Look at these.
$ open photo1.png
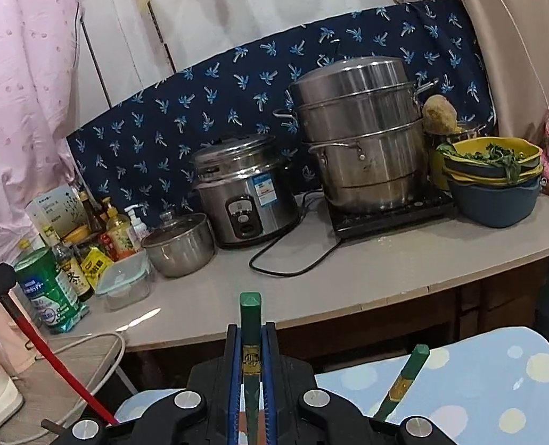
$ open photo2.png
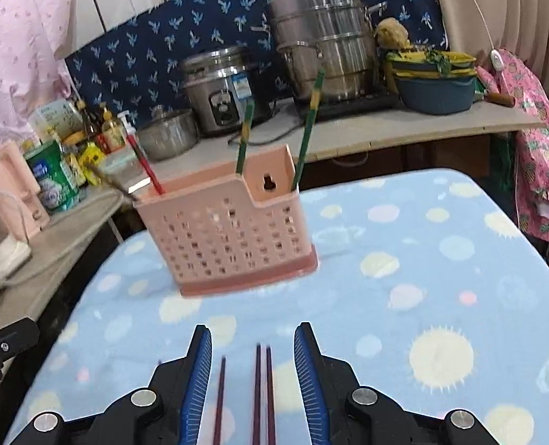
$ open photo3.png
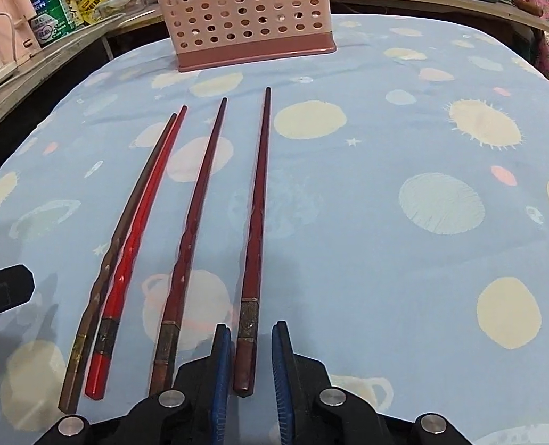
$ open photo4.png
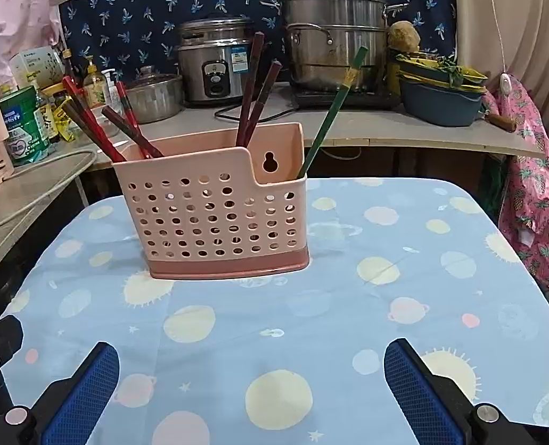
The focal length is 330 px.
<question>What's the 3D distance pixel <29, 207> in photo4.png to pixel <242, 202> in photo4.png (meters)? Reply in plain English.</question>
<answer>Looks like 0.362 m.</answer>
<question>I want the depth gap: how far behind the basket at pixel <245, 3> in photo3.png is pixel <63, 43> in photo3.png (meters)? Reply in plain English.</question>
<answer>0.205 m, approximately.</answer>
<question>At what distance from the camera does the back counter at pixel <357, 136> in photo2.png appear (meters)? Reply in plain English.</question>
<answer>About 0.686 m.</answer>
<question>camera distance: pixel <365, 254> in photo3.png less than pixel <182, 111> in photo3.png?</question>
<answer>yes</answer>
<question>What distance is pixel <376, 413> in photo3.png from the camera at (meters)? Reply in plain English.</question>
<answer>Depth: 0.066 m.</answer>
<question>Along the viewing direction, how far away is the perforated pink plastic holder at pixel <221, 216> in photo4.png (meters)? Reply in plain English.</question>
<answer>0.316 m from the camera.</answer>
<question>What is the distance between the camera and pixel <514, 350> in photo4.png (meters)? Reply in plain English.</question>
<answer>0.234 m.</answer>
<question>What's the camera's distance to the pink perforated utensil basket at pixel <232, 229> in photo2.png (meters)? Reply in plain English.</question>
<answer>About 0.365 m.</answer>
